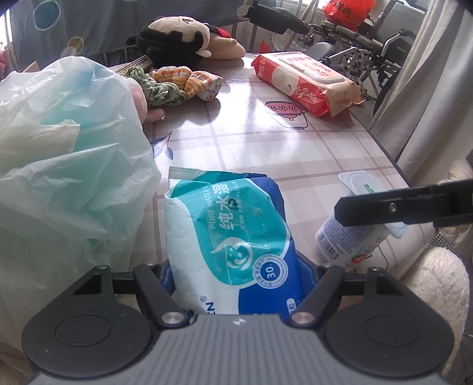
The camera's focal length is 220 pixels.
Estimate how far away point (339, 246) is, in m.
0.149
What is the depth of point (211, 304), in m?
0.097
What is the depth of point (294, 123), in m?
0.285
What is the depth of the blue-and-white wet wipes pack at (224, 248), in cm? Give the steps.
Real size ≈ 7.1 cm
Endpoints: (169, 262), (290, 233)
Size in pixels = √((290 − 169)² + (262 − 233)²) = 124 px
Distance = focal length × real size / size in pixels = 220 × 7.1 / 124 = 12.6 cm
